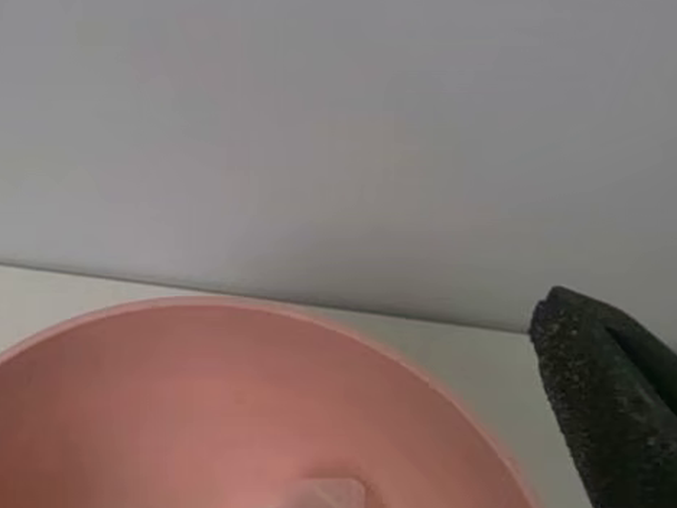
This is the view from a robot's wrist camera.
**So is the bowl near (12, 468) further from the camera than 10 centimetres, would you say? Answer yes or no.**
Yes

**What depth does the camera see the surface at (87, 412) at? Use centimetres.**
Roughly 23.9 centimetres from the viewpoint.

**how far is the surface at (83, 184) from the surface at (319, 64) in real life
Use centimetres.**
About 8.7 centimetres, straight-line.

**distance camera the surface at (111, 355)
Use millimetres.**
Roughly 236 millimetres from the viewpoint.

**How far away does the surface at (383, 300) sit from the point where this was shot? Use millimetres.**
I'd estimate 332 millimetres.

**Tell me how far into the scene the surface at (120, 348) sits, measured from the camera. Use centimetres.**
Around 23.6 centimetres.

